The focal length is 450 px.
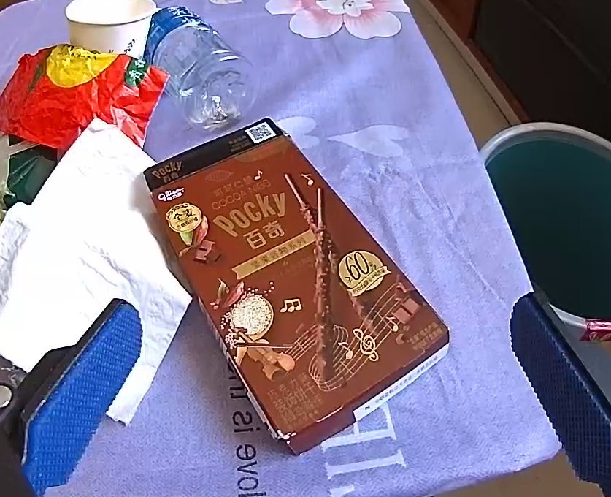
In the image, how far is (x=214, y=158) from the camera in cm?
28.5

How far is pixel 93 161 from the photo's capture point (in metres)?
0.265

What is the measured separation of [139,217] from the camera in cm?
26.8

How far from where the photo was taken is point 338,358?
215mm

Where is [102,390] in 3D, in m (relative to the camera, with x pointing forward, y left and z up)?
(0.095, 0.047, -0.035)

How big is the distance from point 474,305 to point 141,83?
25.4 cm

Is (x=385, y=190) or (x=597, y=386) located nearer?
(x=597, y=386)

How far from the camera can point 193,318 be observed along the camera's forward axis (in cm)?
25.1

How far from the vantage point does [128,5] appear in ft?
0.997

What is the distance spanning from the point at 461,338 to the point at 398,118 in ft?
0.596

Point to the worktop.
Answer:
(392,85)

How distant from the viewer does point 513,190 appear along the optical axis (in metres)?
0.464

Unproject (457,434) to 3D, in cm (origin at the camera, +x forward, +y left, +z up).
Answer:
(20.9, -7.6, -9.9)

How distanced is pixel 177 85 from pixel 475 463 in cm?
31.9

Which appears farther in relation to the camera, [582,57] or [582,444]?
[582,57]

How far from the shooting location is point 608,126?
62.0cm

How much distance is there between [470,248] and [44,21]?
1.841ft

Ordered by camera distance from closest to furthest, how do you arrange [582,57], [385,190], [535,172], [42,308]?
[42,308] → [385,190] → [535,172] → [582,57]
